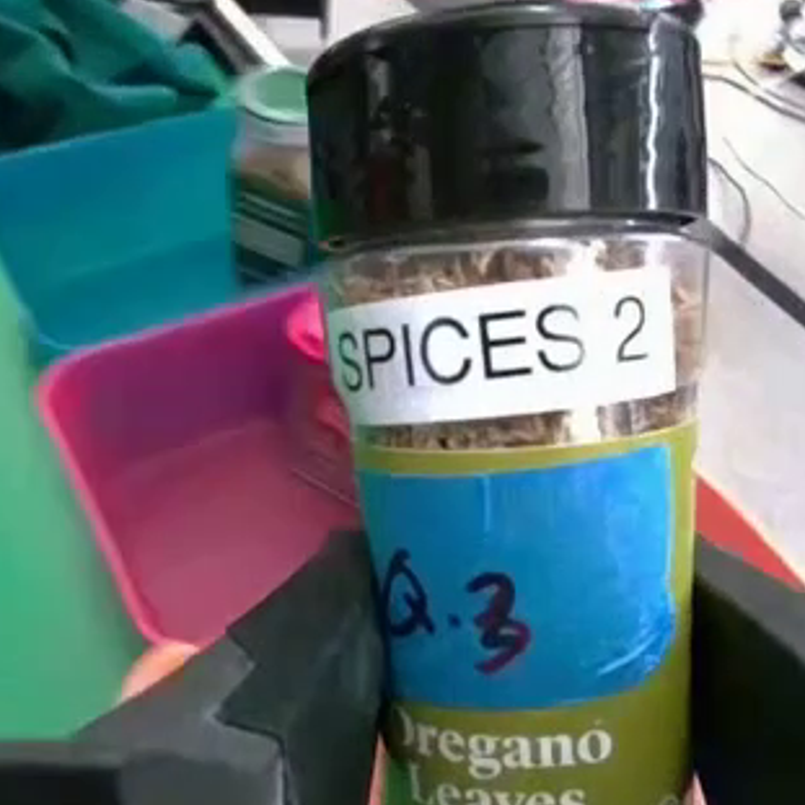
The blue bin at [102, 208] is placed, relative to the black lid, to the left in this shot.
the depth move for the black lid to reach the blue bin at [102, 208], relative to the camera, is farther
